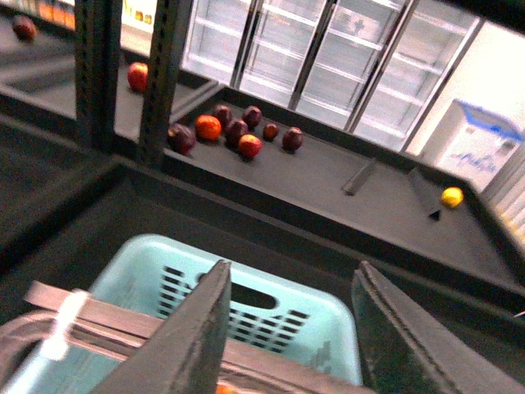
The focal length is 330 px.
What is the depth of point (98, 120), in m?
0.756
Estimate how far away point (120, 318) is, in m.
0.196
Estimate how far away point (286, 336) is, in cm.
45.6
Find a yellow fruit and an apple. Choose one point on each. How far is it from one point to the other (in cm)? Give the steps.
Yellow fruit: pixel (453, 194), depth ≈ 131.3 cm
Apple: pixel (250, 145), depth ≈ 110.6 cm
Offset across the image ≈ 82.7 cm
Depth offset = 131.3 - 110.6 = 20.7 cm
Total distance = √(offset across the image² + depth offset²) = √(82.7² + 20.7²) = 85.3 cm
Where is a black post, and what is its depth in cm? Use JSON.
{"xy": [97, 16], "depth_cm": 62.2}
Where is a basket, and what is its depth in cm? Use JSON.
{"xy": [281, 316], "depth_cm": 44.3}
